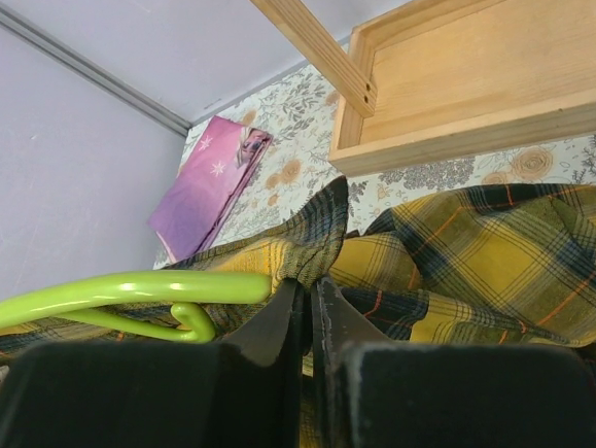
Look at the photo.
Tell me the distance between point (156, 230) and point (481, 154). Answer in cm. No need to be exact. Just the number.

64

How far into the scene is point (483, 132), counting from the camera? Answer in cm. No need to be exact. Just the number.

41

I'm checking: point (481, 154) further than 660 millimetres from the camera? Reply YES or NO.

NO.

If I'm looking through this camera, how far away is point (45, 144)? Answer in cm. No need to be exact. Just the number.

79

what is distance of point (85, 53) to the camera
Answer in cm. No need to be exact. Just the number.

84

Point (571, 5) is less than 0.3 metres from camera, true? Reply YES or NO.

NO.

